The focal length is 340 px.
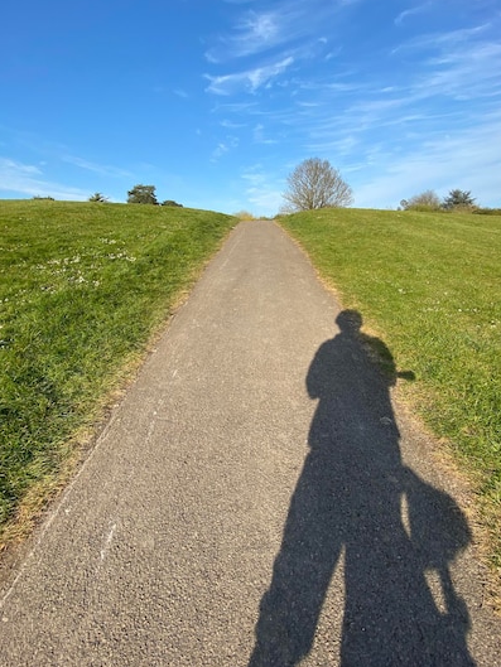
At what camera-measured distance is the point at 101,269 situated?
1036 cm

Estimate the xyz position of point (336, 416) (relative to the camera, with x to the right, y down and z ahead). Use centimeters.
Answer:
(121, 116, 495)

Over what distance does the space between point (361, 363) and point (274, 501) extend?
3384mm

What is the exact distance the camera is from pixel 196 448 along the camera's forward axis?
445cm

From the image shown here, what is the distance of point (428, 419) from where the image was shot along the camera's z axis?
4.90 meters

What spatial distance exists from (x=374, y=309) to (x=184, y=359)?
5040 millimetres

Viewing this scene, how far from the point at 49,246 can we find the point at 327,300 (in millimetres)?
10647

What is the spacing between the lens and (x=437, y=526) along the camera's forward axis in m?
3.44

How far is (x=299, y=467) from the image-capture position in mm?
4136

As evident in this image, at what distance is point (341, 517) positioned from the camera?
353 cm

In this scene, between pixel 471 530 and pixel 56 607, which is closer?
pixel 56 607

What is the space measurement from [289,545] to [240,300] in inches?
272

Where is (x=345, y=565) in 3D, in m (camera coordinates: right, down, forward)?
(0.82, 2.01, 3.15)

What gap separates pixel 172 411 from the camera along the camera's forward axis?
514 cm

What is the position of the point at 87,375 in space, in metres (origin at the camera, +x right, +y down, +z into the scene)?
(-2.74, 0.68, 5.73)

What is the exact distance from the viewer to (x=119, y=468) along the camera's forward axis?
13.6ft

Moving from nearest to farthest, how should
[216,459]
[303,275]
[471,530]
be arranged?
1. [471,530]
2. [216,459]
3. [303,275]

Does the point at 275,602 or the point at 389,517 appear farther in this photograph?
the point at 389,517

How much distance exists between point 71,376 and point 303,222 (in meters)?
23.4

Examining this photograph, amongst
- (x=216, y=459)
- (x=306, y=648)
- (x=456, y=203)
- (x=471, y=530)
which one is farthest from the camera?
(x=456, y=203)

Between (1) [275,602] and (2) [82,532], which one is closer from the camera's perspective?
(1) [275,602]

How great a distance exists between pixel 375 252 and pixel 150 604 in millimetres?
14700

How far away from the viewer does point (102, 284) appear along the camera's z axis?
361 inches
